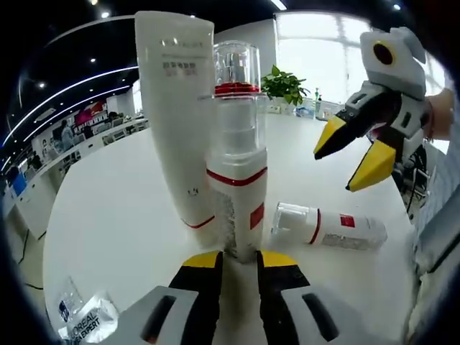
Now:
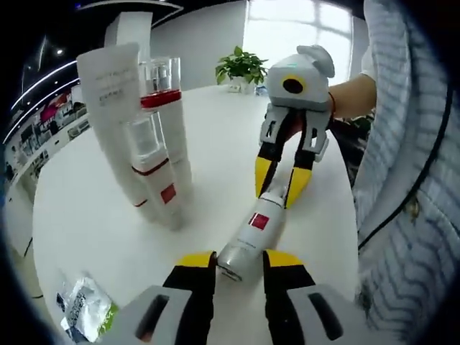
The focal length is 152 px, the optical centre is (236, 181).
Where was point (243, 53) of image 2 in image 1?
[280, 73]
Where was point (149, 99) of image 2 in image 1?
[224, 89]
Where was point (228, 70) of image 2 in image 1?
[267, 89]
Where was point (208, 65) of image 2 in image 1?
hidden
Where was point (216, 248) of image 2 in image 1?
hidden
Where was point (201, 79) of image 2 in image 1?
hidden
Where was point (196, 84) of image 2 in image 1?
hidden
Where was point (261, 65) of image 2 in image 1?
[299, 85]
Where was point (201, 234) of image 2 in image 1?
hidden
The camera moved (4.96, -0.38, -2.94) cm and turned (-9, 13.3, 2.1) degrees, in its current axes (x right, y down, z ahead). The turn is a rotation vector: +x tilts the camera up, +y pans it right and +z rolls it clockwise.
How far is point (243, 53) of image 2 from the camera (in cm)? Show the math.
In image 1: (280, 73)
Lens distortion: too large to triangulate
Estimated depth: about 87.2 cm
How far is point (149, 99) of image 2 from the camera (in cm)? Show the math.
In image 1: (224, 89)
Lens distortion: too large to triangulate
Estimated depth: about 10.7 cm
